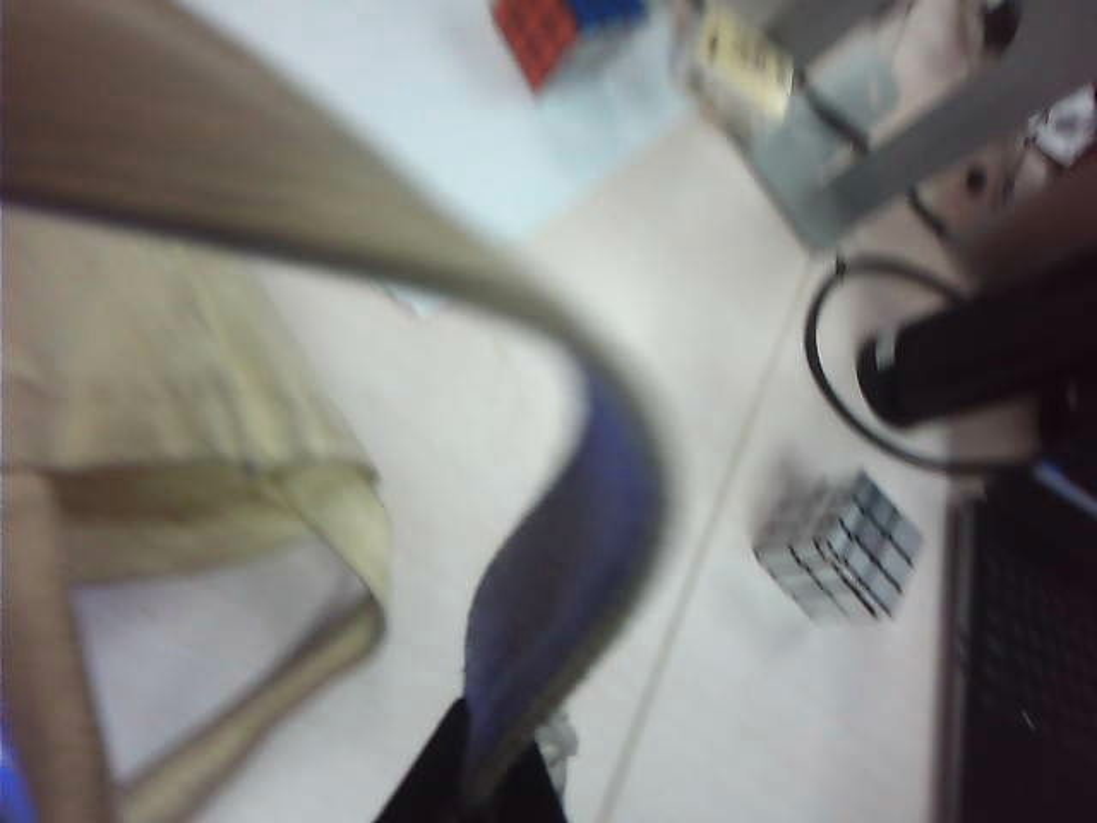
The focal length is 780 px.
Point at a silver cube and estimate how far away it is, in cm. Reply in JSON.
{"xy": [840, 549], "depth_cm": 42.7}
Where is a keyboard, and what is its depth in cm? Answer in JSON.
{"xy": [1029, 671], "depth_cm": 53.4}
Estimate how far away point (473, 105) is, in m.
0.45
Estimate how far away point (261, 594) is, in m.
0.33
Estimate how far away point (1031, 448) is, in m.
0.64
